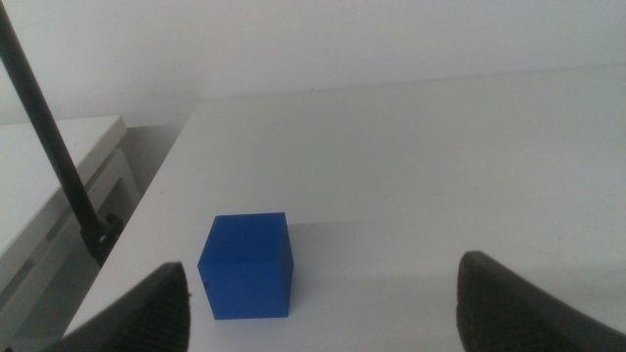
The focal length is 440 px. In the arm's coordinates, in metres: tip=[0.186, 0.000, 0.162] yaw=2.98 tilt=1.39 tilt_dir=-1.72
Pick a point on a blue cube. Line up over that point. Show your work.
Blue cube: pixel (246, 260)
Going straight down, the gripper lands: below the picture
Error right in the picture ≈ -0.047 m
Error up in the picture ≈ 0.105 m
Picture right, in the arm's axes = (cos(yaw), sin(yaw)) = (cos(2.98), sin(2.98)) = (-0.987, 0.161)
Picture up, in the arm's axes = (-sin(yaw), cos(yaw)) = (-0.161, -0.987)
Move = error right × picture right + error up × picture up = -0.047 × (-0.987, 0.161) + 0.105 × (-0.161, -0.987) = (0.029, -0.111) m
New position = tip + move = (0.186, 0.000) + (0.029, -0.111) = (0.215, -0.111) m
Length of the move = √(0.029² + (-0.111)²) = 0.115 m
Lined up before moving (within 0.02 m)? 0.115 ≥ 0.02, so no
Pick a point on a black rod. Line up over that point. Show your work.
Black rod: pixel (12, 53)
Going straight down, the gripper lands: below the picture
Error right in the picture ≈ -0.246 m
Error up in the picture ≈ 0.274 m
Picture right, in the arm's axes = (cos(yaw), sin(yaw)) = (cos(2.98), sin(2.98)) = (-0.987, 0.161)
Picture up, in the arm's axes = (-sin(yaw), cos(yaw)) = (-0.161, -0.987)
Move = error right × picture right + error up × picture up = -0.246 × (-0.987, 0.161) + 0.274 × (-0.161, -0.987) = (0.199, -0.310) m
New position = tip + move = (0.186, 0.000) + (0.199, -0.310) = (0.385, -0.310) m
Length of the move = √(0.199² + (-0.310)²) = 0.368 m
Lined up before moving (within 0.02 m)? 0.368 ≥ 0.02, so no
